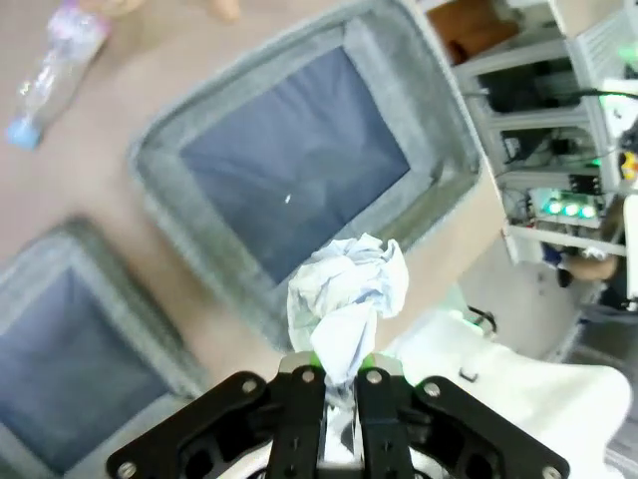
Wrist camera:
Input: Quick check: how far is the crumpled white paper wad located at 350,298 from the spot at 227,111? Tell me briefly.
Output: Looks like 24.2cm.
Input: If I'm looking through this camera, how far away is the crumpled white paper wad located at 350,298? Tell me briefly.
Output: Approximately 13.5cm.
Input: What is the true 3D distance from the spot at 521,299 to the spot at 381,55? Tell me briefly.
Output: roughly 202.0cm
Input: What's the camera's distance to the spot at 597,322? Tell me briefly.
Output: Looks like 220.8cm.
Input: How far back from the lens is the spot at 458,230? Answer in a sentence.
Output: The depth is 46.3cm.
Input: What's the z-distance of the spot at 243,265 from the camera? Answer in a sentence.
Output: Its depth is about 33.6cm.
